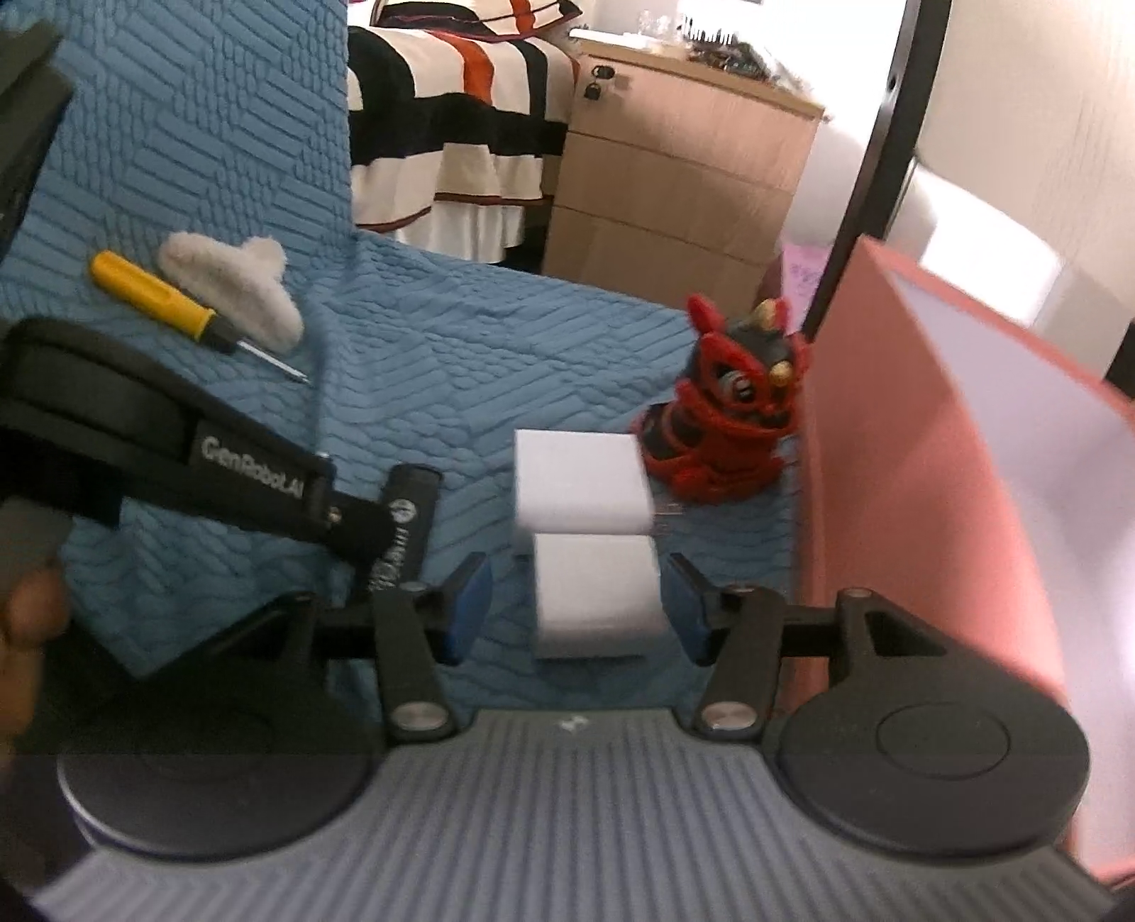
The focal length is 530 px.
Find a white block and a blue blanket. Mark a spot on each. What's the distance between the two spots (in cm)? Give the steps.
White block: at (596, 584), depth: about 14.4 cm
Blue blanket: at (206, 120), depth: about 21.7 cm
Offset in the image plane: about 33.8 cm
Depth offset = 21.7 - 14.4 = 7.3 cm
Distance = sqrt(offset in the image plane^2 + depth offset^2) = sqrt(33.8^2 + 7.3^2) = 34.6 cm
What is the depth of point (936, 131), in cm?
23.4
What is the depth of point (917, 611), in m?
0.114
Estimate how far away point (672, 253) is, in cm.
89.4
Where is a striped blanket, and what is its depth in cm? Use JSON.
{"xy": [451, 116], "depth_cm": 55.5}
